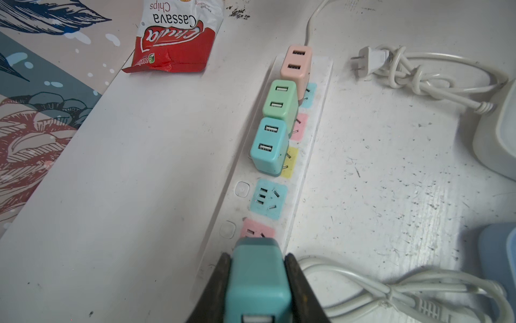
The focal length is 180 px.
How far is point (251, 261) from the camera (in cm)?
8.1
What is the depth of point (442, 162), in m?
0.19
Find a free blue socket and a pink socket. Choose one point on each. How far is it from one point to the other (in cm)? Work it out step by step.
Free blue socket: pixel (268, 200), depth ≈ 19.2 cm
Pink socket: pixel (258, 230), depth ≈ 18.4 cm
Offset across the image ≈ 2.9 cm
Depth offset = 19.2 - 18.4 = 0.8 cm
Distance = sqrt(offset across the image^2 + depth offset^2) = sqrt(2.9^2 + 0.8^2) = 3.0 cm
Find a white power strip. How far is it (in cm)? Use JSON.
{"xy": [315, 125], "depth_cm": 20.8}
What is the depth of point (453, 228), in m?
0.17
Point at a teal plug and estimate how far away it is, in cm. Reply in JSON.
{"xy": [258, 280], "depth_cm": 7.0}
